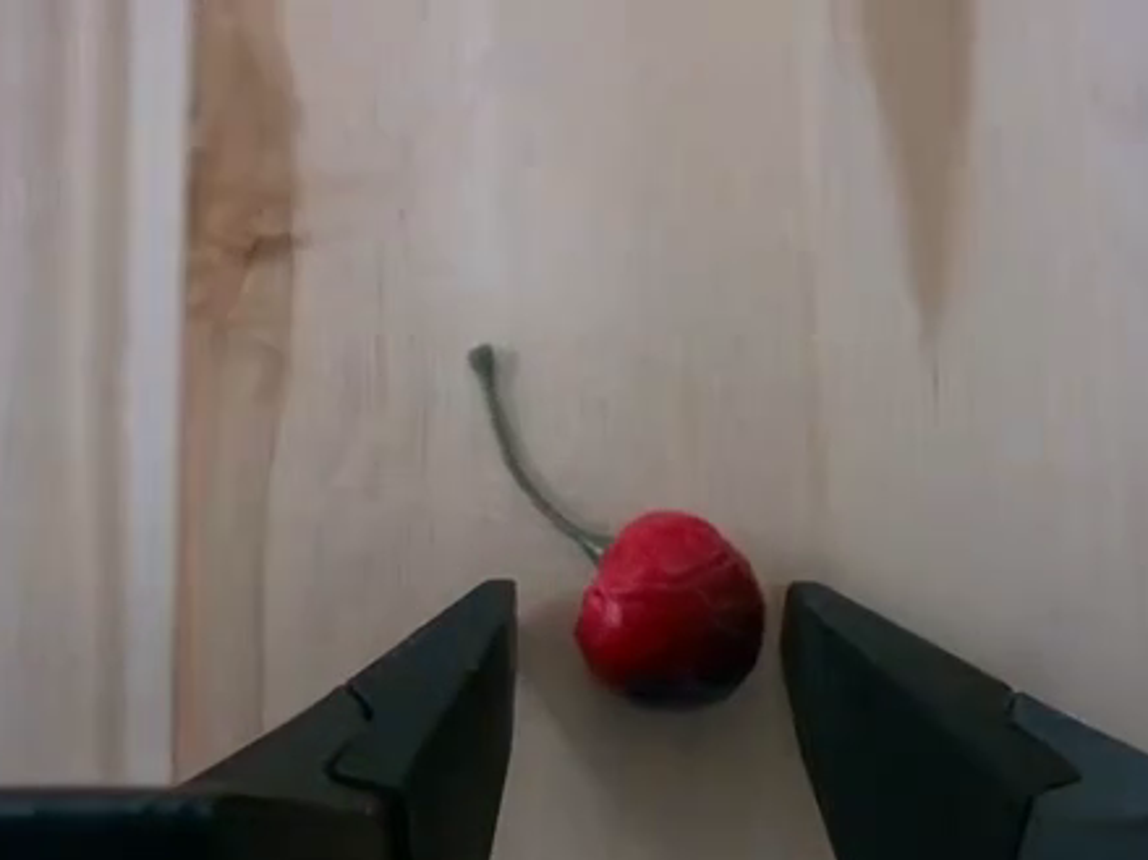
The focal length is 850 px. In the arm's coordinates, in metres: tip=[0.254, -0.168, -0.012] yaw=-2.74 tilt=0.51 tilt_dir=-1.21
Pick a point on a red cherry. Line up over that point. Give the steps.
Red cherry: at (668, 602)
Going straight down, the gripper lands at: (668, 627)
Error right in the picture ≈ -0.001 m
Error up in the picture ≈ 0.004 m
Picture right, in the arm's axes = (cos(yaw), sin(yaw)) = (cos(-2.74), sin(-2.74)) = (-0.920, -0.391)
Picture up, in the arm's axes = (-sin(yaw), cos(yaw)) = (0.391, -0.920)
Move = error right × picture right + error up × picture up = -0.001 × (-0.920, -0.391) + 0.004 × (0.391, -0.920) = (0.002, -0.003) m
New position = tip + move = (0.254, -0.168) + (0.002, -0.003) = (0.256, -0.171) m
Distance to move = √(0.002² + (-0.003)²) = 0.004 m
Lined up already (within 0.02 m)? 0.004 < 0.02, so yes
